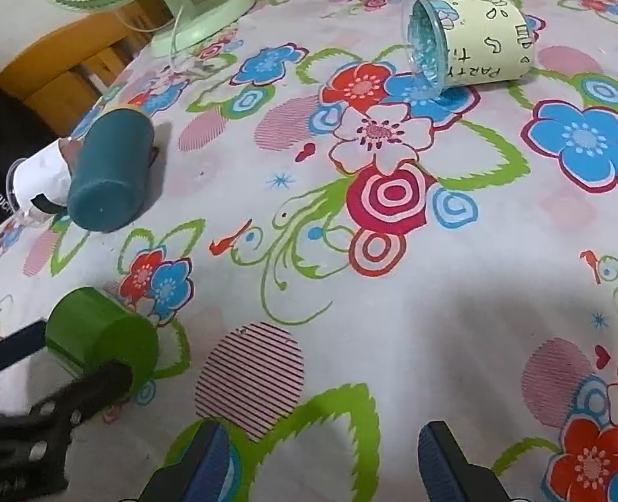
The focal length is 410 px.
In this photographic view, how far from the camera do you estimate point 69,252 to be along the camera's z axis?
0.316 m

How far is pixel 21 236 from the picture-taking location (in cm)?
38.7

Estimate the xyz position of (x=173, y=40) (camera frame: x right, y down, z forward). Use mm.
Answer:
(-189, -307, 504)

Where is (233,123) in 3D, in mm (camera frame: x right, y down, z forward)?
(-62, -107, 323)

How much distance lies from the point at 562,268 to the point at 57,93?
1.075 metres

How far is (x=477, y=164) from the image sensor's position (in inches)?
8.39

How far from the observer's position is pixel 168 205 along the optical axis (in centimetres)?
29.0

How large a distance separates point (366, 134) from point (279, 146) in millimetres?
62

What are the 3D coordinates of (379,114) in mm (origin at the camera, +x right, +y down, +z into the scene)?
(46, -95, 266)

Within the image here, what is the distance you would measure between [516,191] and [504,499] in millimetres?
166

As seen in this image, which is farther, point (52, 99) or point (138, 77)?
point (52, 99)

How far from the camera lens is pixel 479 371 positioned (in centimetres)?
15.1

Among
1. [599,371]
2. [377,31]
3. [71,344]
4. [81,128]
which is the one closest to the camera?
[599,371]

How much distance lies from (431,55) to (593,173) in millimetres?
148

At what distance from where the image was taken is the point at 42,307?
0.290 m

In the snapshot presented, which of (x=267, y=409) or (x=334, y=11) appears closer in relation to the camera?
(x=267, y=409)

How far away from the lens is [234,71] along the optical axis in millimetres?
389

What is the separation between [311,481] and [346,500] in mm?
17

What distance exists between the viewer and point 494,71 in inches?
8.86

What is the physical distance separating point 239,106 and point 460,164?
0.202 m

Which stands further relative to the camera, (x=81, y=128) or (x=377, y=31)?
(x=81, y=128)

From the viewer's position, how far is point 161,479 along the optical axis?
0.080 meters

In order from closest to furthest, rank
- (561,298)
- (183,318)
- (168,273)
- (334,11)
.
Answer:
(561,298)
(183,318)
(168,273)
(334,11)
